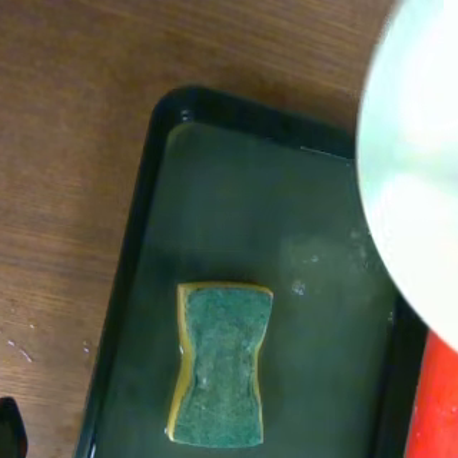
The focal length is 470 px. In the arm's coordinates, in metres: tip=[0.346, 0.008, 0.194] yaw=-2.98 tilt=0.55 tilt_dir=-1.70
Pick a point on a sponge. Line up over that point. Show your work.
Sponge: pixel (223, 308)
Spot straight below the gripper: (201, 334)
Error right in the image ≈ 0.013 m
Error up in the image ≈ 0.015 m
Image right, in the arm's axes = (cos(yaw), sin(yaw)) = (cos(-2.98), sin(-2.98)) = (-0.987, -0.161)
Image up, in the arm's axes = (-sin(yaw), cos(yaw)) = (0.161, -0.987)
Move = error right × image right + error up × image up = 0.013 × (-0.987, -0.161) + 0.015 × (0.161, -0.987) = (-0.010, -0.017) m
New position = tip + move = (0.346, 0.008) + (-0.010, -0.017) = (0.336, -0.009) m
Length of the move = √((-0.010)² + (-0.017)²) = 0.01972 m
Lined up to begin with (within 0.02 m)? 0.01972 < 0.02, so yes
